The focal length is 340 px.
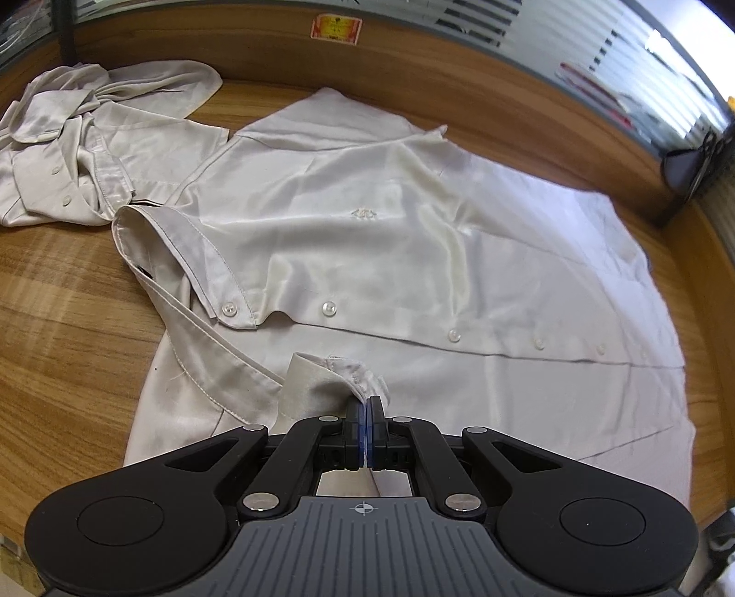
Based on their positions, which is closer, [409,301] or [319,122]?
[409,301]

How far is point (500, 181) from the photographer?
0.40m

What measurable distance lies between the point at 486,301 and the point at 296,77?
15.92 inches

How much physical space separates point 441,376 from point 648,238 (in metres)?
0.59

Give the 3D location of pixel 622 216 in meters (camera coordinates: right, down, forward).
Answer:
(0.479, -0.177, 0.490)

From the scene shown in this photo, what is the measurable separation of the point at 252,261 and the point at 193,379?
0.10 meters

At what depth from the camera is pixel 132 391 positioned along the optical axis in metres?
0.19

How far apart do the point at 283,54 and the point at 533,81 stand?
363mm

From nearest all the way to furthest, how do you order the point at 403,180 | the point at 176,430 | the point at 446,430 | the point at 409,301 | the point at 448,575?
the point at 448,575 → the point at 176,430 → the point at 446,430 → the point at 409,301 → the point at 403,180

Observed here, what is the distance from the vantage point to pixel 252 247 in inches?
10.12

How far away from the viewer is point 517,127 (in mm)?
449

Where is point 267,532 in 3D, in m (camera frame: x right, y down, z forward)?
(-0.017, 0.038, 0.050)

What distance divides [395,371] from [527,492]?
0.589 feet

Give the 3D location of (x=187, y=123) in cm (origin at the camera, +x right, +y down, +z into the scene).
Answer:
(-20.3, -21.7, 31.5)

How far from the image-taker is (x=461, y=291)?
28.9 centimetres

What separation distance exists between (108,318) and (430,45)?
48.5 centimetres

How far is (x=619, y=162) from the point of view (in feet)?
1.51

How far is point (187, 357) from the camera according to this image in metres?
0.20

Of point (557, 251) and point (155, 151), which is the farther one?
point (557, 251)

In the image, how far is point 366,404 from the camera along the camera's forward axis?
130 mm

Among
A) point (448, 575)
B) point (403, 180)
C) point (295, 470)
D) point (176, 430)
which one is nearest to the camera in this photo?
point (448, 575)

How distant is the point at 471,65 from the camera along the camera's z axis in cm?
37.6

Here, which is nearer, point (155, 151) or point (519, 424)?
point (519, 424)
